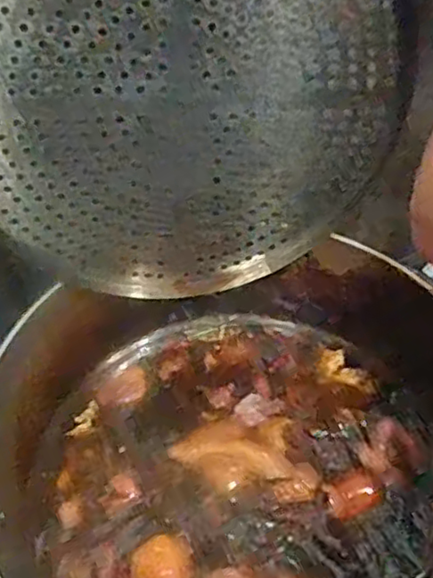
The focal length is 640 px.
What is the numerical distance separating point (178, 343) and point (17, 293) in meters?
0.230

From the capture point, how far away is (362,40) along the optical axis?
24.25 inches

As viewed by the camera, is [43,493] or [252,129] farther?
[43,493]

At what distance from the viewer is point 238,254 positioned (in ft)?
2.492

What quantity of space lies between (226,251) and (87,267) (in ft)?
0.535

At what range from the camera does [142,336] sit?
35.72 inches

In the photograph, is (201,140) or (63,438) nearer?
(201,140)

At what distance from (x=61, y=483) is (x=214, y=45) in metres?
0.540

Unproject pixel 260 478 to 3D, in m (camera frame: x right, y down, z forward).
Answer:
(0.051, 0.221, 0.757)

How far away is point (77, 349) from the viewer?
866 mm

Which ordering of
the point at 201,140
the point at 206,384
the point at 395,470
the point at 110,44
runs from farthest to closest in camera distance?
the point at 206,384, the point at 395,470, the point at 201,140, the point at 110,44

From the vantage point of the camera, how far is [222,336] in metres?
0.892

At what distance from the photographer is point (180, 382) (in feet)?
2.841

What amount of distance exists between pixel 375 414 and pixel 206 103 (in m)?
0.426

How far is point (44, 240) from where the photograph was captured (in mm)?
702

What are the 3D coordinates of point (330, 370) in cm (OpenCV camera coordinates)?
(15.0, 10.7, 85.8)

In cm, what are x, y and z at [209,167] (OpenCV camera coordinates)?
(-0.7, -13.0, 68.1)

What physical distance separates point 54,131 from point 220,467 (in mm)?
430

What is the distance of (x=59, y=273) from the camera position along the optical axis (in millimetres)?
736

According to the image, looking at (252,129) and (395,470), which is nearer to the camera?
(252,129)

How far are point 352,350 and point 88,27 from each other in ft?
1.663

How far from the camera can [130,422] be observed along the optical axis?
2.743 feet

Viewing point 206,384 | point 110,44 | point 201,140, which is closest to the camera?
point 110,44
